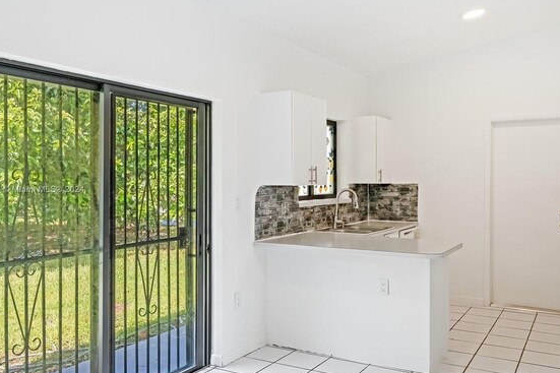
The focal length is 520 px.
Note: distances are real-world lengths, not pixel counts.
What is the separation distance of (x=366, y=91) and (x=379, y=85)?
17cm

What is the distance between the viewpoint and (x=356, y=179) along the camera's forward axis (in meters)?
5.70

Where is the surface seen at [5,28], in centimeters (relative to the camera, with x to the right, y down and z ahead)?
(-123, -71, 235)

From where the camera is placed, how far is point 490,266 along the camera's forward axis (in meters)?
5.55

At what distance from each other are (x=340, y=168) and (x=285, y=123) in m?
1.70

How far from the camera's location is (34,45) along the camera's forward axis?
2472 millimetres

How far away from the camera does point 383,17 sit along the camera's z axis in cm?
424

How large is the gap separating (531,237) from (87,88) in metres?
4.55

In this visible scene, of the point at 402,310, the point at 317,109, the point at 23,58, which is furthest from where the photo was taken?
the point at 317,109

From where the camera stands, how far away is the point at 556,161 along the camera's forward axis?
5.23 metres

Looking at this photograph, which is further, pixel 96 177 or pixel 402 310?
pixel 402 310

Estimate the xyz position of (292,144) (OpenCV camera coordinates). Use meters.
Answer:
(0.09, -0.32, 4.02)

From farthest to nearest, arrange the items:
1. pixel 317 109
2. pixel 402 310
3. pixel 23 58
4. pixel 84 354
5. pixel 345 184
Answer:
1. pixel 345 184
2. pixel 317 109
3. pixel 402 310
4. pixel 84 354
5. pixel 23 58

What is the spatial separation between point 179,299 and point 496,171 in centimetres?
368

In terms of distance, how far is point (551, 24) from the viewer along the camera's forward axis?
5111 millimetres

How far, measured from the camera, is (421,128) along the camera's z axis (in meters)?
5.88

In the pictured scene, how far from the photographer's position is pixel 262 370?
3.64m

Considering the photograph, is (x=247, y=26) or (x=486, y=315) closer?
(x=247, y=26)

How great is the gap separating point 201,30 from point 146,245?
1.49 m

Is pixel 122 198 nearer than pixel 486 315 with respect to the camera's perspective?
Yes

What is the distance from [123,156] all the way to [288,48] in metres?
2.01

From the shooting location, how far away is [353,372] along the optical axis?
142 inches

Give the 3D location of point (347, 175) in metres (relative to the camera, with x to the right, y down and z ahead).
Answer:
(0.72, -0.12, 5.61)
